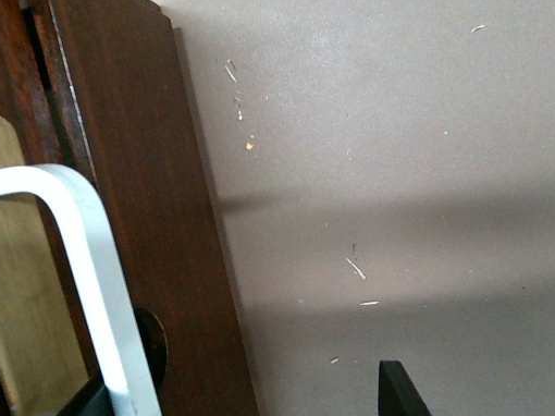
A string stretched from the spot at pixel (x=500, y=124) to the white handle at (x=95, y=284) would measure 21 centimetres.
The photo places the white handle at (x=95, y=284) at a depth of 12 centimetres.
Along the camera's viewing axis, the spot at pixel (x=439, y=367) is 26 centimetres out.
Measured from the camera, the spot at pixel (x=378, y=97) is 24 centimetres away.
